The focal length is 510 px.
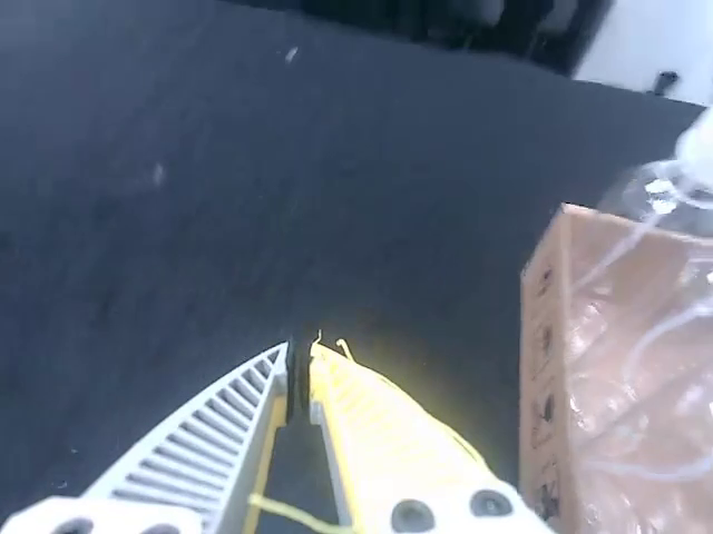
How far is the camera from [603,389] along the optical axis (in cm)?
22.8

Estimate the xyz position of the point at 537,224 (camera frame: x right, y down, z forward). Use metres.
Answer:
(0.140, -0.026, 0.365)

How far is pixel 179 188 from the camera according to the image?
36.1 centimetres

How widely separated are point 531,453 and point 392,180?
0.736 feet

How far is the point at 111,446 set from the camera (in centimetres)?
24.3

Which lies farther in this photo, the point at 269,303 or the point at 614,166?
the point at 614,166

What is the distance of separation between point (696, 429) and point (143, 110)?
41.8 centimetres

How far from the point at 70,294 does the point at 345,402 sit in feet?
0.824

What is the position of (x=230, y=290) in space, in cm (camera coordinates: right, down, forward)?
(-6.9, 1.9, 30.8)

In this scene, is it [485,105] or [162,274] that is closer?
[162,274]

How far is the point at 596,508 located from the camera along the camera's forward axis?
0.658 feet

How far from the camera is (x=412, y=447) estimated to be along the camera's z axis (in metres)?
0.088

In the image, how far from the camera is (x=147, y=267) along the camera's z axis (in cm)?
31.5

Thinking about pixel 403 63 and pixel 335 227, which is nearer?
pixel 335 227

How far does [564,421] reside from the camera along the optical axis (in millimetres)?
179

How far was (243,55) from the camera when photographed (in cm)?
47.3

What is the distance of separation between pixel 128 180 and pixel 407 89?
0.827ft

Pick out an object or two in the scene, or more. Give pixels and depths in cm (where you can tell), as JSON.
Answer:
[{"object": "bottle", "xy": [668, 184], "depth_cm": 16.9}, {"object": "cloth", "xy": [299, 358]}, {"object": "box wall", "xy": [579, 368]}]
